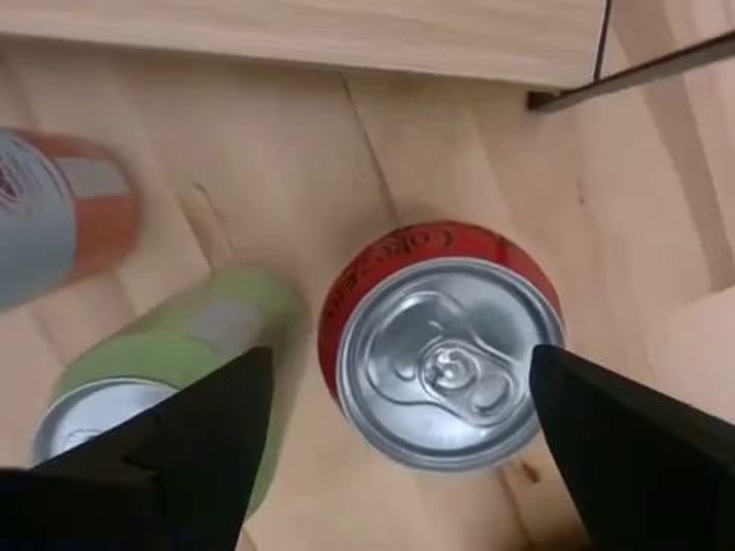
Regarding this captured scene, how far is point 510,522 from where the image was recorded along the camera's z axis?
26.1 cm

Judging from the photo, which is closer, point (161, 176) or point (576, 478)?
point (576, 478)

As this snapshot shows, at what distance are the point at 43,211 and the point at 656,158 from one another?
25.0 centimetres

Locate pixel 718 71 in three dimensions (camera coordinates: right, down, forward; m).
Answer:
(0.157, -0.091, 0.222)

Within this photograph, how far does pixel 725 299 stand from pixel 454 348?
0.637 feet

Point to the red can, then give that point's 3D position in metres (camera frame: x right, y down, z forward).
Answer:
(444,355), at (0.019, 0.020, 0.122)

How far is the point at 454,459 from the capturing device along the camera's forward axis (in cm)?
12.4

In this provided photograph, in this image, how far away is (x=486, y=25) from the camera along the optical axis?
0.178m

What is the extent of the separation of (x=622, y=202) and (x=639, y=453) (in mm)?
189

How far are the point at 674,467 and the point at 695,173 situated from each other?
212 millimetres

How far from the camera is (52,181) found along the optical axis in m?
0.166

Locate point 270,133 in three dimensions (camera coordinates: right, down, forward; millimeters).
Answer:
(-44, -64, 223)

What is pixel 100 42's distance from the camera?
17.8 cm

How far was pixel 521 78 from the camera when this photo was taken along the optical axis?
0.180m

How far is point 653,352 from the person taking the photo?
0.246m

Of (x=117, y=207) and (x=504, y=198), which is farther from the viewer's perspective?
(x=504, y=198)

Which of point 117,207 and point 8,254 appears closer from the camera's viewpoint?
point 8,254

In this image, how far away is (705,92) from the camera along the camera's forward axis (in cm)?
22.4
